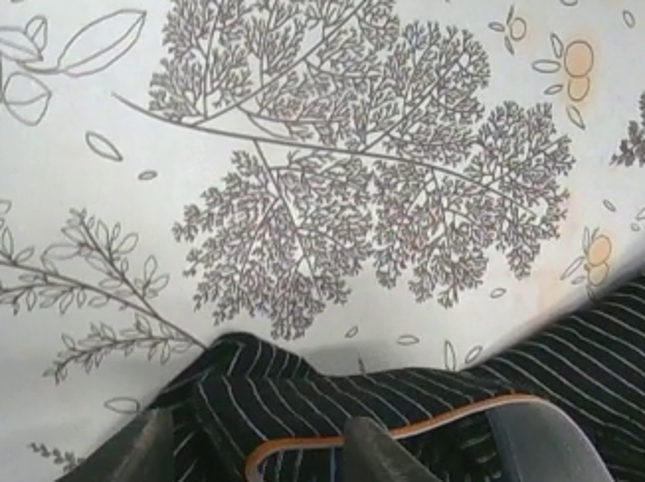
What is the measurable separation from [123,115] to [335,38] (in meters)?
0.05

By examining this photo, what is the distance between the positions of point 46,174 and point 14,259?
0.061ft

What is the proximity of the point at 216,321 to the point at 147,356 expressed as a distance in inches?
0.73

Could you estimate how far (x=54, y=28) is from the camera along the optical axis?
0.15 m

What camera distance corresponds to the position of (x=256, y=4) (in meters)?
0.17

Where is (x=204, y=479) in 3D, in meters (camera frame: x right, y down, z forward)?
(-0.027, 0.054, 0.170)

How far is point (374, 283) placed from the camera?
20.6 centimetres

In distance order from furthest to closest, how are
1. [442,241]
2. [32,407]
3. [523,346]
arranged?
[523,346] > [442,241] > [32,407]

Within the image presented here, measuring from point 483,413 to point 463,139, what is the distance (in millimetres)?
73

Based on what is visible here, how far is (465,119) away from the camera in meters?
0.21

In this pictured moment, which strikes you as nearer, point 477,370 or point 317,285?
point 317,285

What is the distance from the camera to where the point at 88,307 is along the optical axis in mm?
166

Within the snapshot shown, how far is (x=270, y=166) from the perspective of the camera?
0.18m

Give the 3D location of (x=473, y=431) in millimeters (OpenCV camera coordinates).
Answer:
(40, 51, 206)

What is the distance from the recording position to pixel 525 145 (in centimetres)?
22.2

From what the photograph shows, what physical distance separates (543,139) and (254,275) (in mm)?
93

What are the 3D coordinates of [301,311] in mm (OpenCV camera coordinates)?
(-5, 18, 196)

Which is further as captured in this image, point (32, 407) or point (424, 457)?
point (424, 457)

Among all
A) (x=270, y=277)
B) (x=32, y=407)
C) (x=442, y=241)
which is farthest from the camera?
(x=442, y=241)

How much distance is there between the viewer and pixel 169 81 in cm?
16.5

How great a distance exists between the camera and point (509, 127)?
8.56 inches

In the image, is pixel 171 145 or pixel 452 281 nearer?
pixel 171 145

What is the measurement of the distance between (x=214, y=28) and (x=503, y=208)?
3.86 inches
